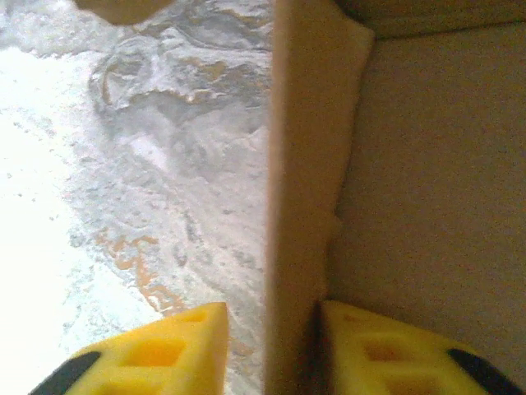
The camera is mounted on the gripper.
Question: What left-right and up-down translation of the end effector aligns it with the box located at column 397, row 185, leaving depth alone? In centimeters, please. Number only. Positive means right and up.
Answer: 3.2, 3.9

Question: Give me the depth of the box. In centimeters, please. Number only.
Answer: 8.3

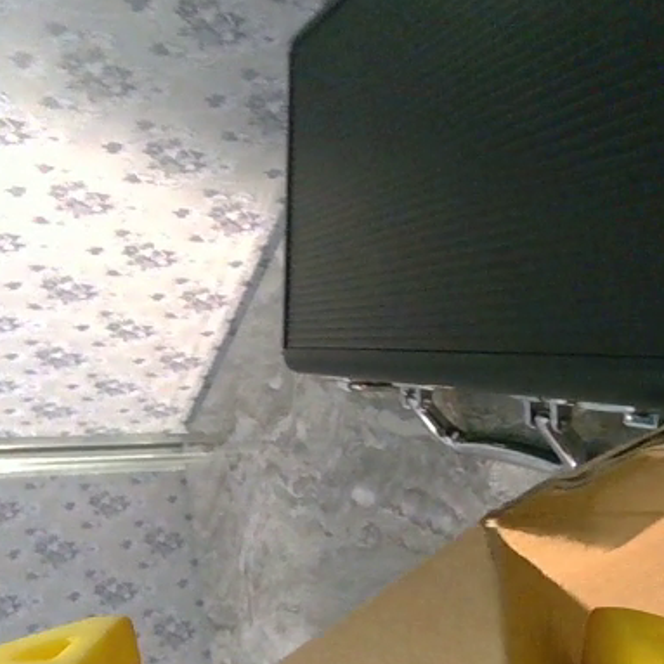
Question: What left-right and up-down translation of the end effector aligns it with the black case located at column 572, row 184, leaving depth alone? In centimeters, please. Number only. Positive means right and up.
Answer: 6.7, 4.0

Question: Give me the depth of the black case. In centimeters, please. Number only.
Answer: 20.7

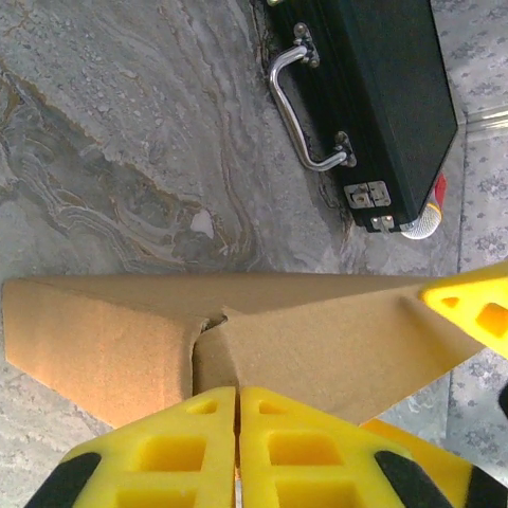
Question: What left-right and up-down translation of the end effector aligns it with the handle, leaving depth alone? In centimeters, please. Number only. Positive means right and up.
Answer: 5.1, 7.5

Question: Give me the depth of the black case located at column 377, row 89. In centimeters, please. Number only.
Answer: 34.0

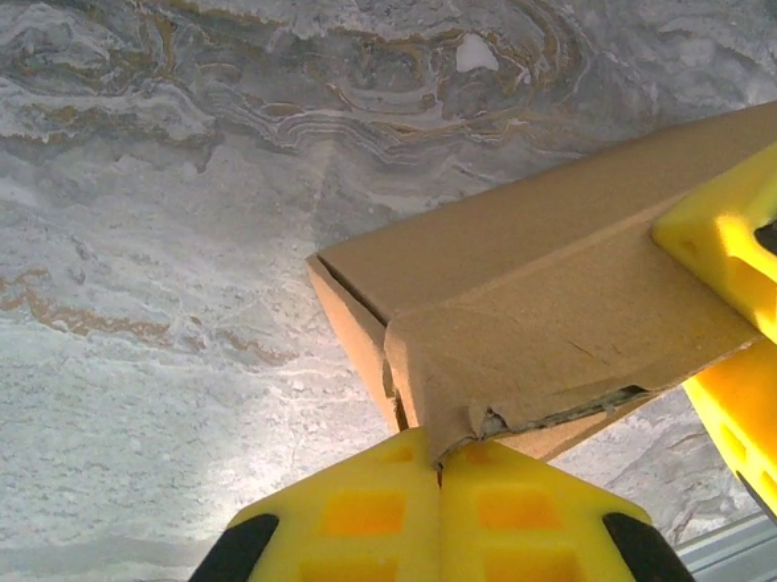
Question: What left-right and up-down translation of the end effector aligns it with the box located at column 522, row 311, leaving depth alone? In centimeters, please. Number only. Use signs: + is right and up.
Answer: 1.6, 2.0

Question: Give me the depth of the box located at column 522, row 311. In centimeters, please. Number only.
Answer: 10.1

